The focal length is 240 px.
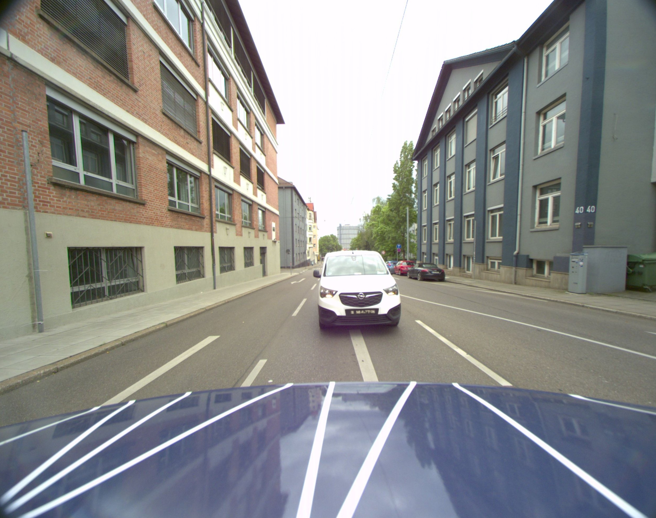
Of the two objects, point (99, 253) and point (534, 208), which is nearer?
point (99, 253)

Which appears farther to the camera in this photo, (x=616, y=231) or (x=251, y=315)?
(x=616, y=231)

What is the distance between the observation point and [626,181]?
9551mm

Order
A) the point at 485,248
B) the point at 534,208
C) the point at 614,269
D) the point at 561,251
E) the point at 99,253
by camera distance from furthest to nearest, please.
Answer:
the point at 485,248 → the point at 534,208 → the point at 561,251 → the point at 614,269 → the point at 99,253

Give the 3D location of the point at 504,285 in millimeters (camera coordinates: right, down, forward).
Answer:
(10602, 1569, 14102)

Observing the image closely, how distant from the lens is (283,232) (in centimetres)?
4041

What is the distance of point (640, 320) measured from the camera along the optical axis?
6285 millimetres

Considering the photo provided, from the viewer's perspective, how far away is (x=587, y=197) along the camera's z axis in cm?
956

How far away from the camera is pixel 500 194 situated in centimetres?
1486

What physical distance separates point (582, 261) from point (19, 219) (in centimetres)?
1682

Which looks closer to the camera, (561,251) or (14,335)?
(14,335)

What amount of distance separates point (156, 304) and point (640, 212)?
19445 millimetres

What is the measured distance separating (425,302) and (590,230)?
7637 mm

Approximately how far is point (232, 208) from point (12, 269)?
37.8 feet

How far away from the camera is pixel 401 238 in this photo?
46009mm

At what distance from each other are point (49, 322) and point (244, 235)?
12.4 m

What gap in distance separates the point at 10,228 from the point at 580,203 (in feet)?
58.0

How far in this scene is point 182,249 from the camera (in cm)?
1043

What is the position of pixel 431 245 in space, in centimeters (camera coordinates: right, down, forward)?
(1095, -142, 2521)

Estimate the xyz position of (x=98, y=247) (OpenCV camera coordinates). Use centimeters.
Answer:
(-633, -31, 675)

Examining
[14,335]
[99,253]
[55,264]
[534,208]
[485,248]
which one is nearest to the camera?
[14,335]

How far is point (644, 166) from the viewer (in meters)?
9.53

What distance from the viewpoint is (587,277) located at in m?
9.53
